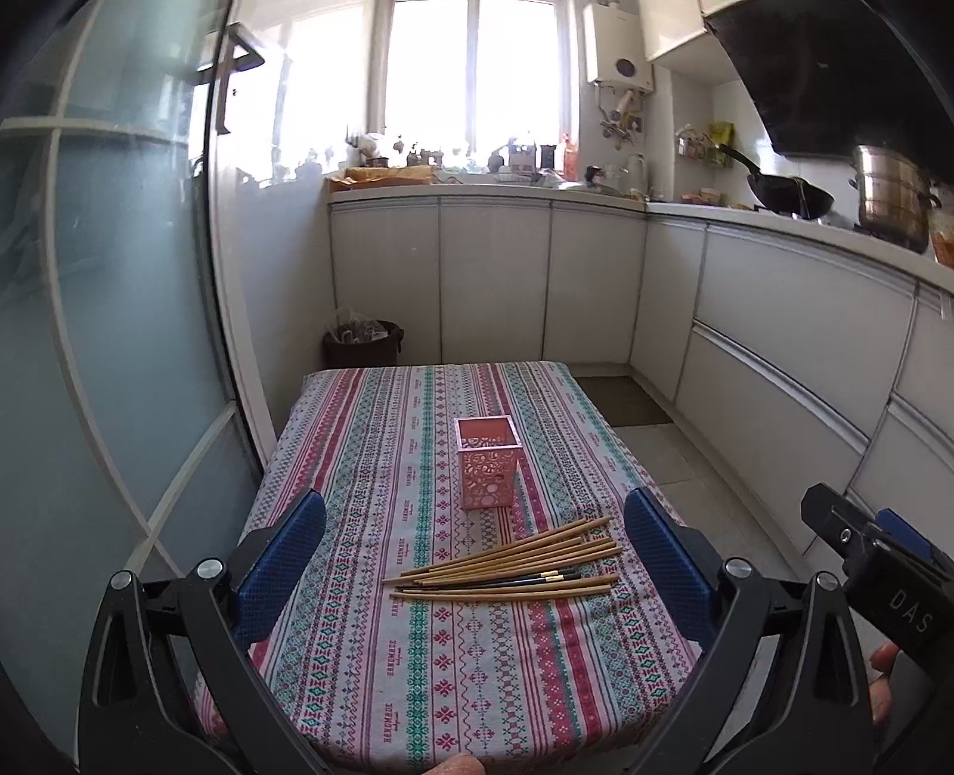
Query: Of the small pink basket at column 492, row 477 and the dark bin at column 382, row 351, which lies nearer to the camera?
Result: the small pink basket
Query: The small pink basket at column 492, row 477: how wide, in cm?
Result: 7.1 cm
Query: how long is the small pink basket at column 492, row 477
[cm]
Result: 12.4 cm
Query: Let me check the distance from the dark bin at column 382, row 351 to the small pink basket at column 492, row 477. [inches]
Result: 31.9 in
